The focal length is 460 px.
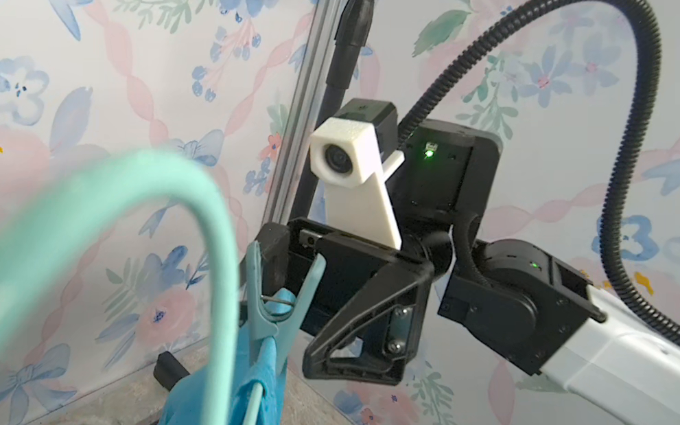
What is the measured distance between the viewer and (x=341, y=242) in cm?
30.6

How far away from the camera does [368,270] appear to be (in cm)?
29.5

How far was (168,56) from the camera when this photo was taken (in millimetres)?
602

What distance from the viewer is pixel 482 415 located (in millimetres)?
826

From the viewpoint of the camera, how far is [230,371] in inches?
3.56

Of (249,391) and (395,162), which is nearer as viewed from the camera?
(249,391)

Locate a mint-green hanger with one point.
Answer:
(53, 238)

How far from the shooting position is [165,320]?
2.693 ft

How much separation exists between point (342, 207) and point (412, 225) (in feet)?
0.237

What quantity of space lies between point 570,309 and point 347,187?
0.163 m

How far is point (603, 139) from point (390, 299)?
0.526m

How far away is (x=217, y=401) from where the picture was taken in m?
0.089

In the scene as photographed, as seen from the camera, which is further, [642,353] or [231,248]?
[642,353]

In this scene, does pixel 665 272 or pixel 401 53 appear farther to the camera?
pixel 401 53

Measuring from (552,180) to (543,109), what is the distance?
0.296ft

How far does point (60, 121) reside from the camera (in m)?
0.498

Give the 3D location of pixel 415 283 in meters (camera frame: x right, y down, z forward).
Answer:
(0.038, 0.037, 0.279)

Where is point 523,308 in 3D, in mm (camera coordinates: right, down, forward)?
(110, 58, 340)
